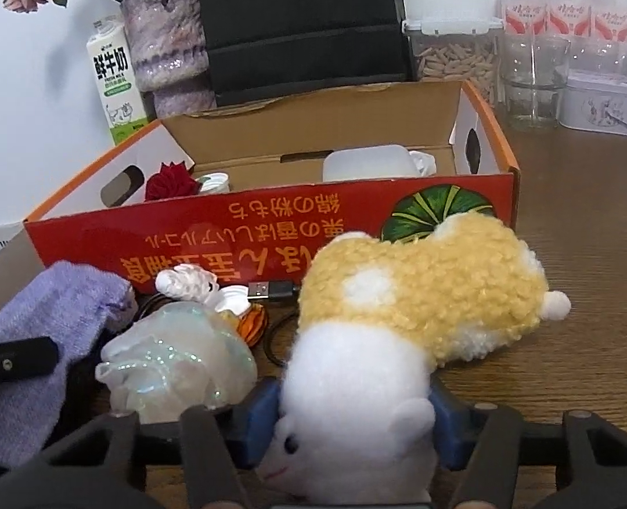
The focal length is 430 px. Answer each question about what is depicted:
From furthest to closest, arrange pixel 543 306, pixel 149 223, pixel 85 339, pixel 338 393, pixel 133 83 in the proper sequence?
pixel 133 83
pixel 149 223
pixel 85 339
pixel 543 306
pixel 338 393

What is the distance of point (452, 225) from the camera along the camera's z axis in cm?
15.5

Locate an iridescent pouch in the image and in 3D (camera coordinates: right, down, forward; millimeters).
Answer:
[180, 358], at (-50, 38, 153)

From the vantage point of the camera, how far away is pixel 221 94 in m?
0.558

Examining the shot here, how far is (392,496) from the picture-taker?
0.345ft

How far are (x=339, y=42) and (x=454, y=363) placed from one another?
0.425 meters

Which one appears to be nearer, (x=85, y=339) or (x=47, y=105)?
(x=85, y=339)

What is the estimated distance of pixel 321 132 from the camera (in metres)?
0.431

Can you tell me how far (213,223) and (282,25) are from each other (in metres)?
0.372

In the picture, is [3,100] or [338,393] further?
[3,100]

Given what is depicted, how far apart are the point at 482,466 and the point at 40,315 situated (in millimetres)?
229

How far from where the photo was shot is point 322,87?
518mm

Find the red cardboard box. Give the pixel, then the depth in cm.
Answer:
(264,231), 23.3 cm

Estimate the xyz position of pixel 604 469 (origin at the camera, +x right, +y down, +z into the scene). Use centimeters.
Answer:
(4.9, 3.6, 5.5)

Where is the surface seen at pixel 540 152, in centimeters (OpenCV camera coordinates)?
(22.4, -10.6, 38.1)

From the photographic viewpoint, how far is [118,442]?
0.243ft

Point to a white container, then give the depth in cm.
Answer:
(368, 164), 28.1 cm

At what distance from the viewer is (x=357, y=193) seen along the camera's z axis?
0.684 ft

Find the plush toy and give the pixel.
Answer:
(409, 329)

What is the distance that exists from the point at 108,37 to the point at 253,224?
1.813 ft

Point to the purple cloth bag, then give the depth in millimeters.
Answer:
(70,311), 216 millimeters

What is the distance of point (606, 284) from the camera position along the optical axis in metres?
0.213

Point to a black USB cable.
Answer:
[273,292]
